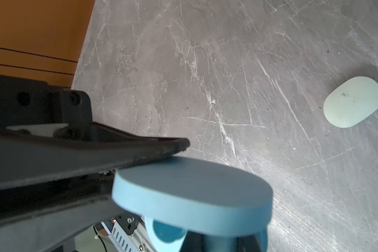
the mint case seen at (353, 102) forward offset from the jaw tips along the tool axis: 15 centimeters
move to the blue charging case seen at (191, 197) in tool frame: 1 centimeter to the left / 3 centimeters up / 1 centimeter back
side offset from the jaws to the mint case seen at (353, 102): 14 centimeters to the right
